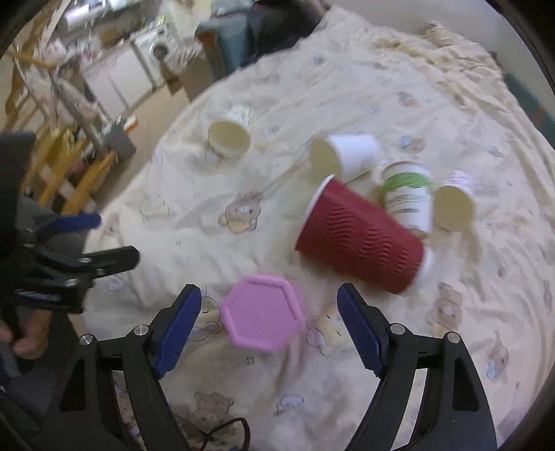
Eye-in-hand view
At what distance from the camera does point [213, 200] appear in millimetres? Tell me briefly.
Around 293 millimetres.

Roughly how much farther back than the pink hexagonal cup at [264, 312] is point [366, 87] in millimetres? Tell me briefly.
By about 254 millimetres.

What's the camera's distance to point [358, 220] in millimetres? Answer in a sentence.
The camera is 171 millimetres from point [358, 220].

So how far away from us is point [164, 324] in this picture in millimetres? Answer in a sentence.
It's 74 millimetres away.

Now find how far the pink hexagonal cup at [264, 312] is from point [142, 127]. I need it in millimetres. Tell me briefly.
Straight line: 2011 millimetres.

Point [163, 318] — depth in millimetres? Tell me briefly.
Somewhere near 77 millimetres.

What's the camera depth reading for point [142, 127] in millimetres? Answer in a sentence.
That's 1488 millimetres.

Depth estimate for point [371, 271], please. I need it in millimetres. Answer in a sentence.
I'd estimate 176 millimetres.

